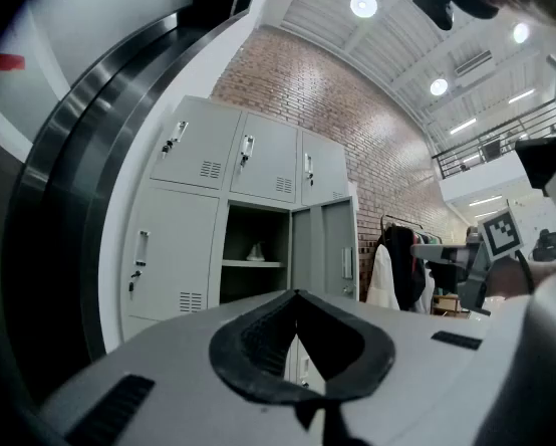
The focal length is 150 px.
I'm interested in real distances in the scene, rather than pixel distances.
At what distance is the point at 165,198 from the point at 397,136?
372.1 cm

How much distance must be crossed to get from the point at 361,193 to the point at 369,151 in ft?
2.481

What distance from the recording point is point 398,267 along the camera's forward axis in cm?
88.4

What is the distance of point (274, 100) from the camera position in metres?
1.210

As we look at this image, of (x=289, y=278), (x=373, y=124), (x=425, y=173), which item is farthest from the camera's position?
(x=425, y=173)

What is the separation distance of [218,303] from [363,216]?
1.408 metres

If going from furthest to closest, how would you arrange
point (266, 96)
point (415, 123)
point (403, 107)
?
point (415, 123), point (403, 107), point (266, 96)

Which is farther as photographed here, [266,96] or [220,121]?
[266,96]

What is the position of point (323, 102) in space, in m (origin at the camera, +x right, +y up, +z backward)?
(0.522, 1.461, -1.490)

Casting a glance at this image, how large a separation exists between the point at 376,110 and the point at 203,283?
11.562ft

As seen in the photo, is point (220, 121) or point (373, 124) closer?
point (220, 121)

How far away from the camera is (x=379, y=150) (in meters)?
1.766

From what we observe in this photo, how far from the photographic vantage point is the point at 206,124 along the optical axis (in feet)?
1.756

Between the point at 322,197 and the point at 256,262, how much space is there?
1.339ft

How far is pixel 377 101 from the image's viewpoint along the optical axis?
7.498 ft

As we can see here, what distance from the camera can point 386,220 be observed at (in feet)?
3.824

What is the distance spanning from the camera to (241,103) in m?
1.073

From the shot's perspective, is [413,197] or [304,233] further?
[413,197]

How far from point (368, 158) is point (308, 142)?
1.366 meters

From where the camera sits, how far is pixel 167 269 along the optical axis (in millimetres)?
408

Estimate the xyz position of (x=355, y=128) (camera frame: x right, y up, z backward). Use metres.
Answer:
(0.999, 1.259, -1.636)

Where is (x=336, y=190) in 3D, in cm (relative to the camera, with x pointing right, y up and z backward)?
(29.3, 16.5, -71.4)

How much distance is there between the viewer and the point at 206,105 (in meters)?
0.546
